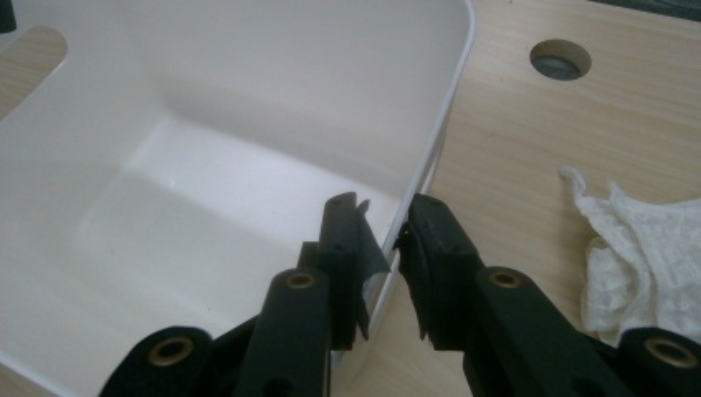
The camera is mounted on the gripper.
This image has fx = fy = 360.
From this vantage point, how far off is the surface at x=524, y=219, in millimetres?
249 millimetres
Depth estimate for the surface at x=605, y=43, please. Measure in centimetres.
31.0 centimetres
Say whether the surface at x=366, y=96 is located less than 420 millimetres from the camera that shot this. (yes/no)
yes
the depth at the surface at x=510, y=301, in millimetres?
62 millimetres
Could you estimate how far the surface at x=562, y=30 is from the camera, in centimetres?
32.2 centimetres
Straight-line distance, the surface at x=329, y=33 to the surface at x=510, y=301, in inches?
7.3 inches
